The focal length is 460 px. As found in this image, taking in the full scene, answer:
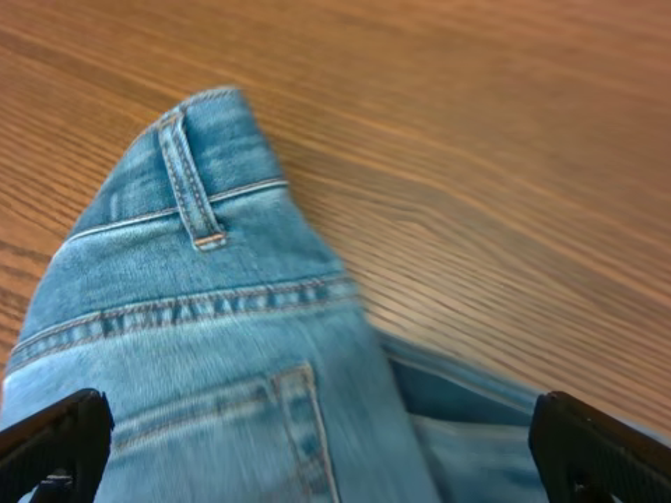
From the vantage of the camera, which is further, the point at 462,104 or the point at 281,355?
the point at 462,104

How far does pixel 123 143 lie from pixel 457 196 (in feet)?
0.561

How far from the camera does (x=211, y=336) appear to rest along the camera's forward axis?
0.165 meters

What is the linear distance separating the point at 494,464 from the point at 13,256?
0.781 ft

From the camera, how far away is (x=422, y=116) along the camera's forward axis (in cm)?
22.6

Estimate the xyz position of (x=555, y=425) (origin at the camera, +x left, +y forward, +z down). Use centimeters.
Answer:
(-4.2, 8.8, 3.3)

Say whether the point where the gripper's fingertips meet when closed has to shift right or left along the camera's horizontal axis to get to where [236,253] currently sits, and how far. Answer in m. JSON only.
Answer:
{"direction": "left", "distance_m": 0.033}

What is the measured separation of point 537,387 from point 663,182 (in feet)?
0.365

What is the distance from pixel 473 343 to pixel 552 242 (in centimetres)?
5.8

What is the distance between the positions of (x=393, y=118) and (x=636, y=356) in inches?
5.87

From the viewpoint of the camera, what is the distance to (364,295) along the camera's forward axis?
0.659 ft

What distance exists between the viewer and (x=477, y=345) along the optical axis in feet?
0.630

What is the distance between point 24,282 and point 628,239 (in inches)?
11.00

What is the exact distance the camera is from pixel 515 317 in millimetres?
194

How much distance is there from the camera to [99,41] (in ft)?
0.830

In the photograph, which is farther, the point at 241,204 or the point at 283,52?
the point at 283,52

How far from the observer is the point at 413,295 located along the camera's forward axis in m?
0.200

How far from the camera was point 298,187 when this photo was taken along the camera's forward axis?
21.8cm

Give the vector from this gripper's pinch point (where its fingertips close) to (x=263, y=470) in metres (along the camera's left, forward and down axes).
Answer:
(0.021, 0.058, 0.040)

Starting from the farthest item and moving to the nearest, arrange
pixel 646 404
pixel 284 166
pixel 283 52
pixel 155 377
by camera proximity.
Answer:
1. pixel 283 52
2. pixel 284 166
3. pixel 646 404
4. pixel 155 377

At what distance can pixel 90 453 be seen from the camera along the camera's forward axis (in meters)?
0.086

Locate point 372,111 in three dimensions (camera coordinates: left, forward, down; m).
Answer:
(-0.018, 0.228, -0.071)

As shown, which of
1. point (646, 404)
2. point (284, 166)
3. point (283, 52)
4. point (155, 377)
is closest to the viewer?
point (155, 377)

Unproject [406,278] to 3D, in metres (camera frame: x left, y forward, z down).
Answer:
(-0.031, 0.202, 0.012)

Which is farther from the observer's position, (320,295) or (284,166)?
(284,166)

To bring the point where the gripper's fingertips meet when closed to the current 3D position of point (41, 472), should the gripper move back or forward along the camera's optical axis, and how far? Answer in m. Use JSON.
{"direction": "back", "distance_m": 0.023}

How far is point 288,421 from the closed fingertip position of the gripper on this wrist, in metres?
0.070
